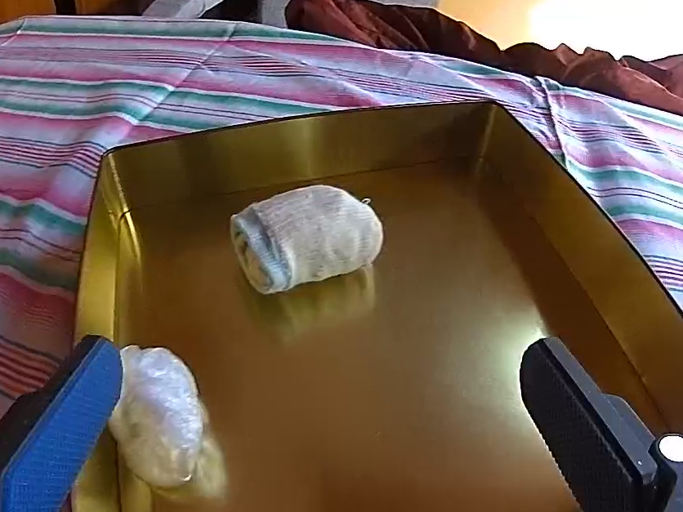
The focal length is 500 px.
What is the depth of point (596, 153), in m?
0.402
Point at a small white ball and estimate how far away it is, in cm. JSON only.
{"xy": [157, 415], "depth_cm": 18.1}
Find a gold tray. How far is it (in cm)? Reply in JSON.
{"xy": [634, 269], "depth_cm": 23.2}
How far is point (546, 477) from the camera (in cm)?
19.3
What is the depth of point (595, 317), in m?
0.261
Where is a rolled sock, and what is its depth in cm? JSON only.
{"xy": [307, 236], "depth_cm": 26.2}
